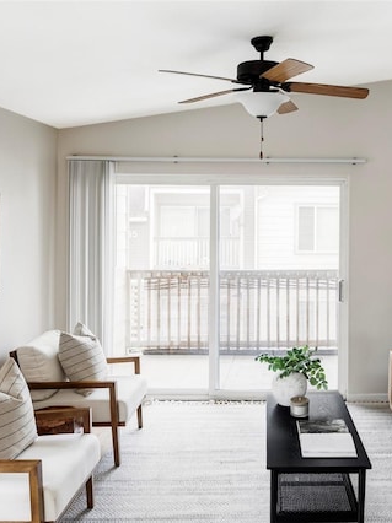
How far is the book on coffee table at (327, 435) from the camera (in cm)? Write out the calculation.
Edge pixels: (298, 438), (353, 438)
Actual span ≈ 29.9 cm
Span in the image = 353 - 298 = 55 px
Focal length ≈ 510 px
Distance from the camera = focal length * actual span / span in the image = 510 * 29.9 / 55 = 277.3 cm
